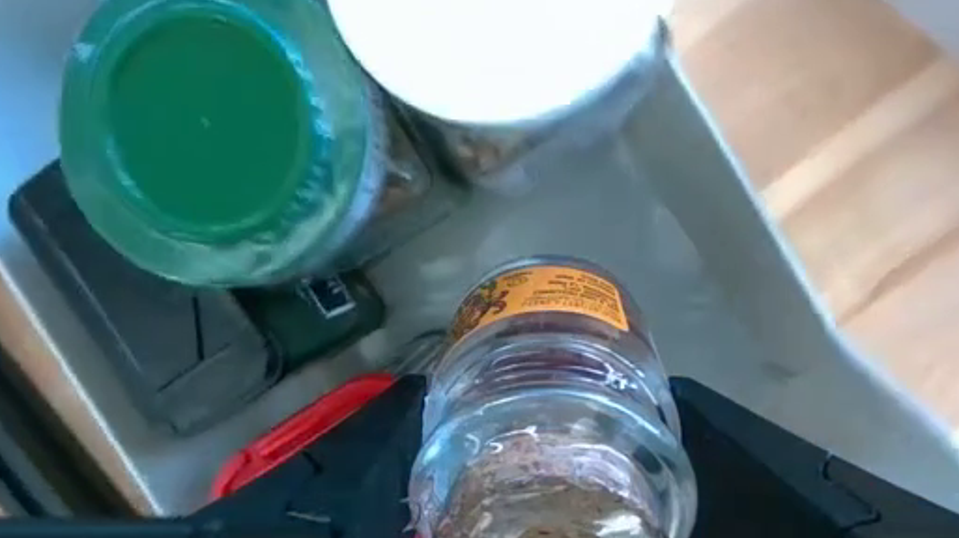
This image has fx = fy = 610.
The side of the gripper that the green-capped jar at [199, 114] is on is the left.
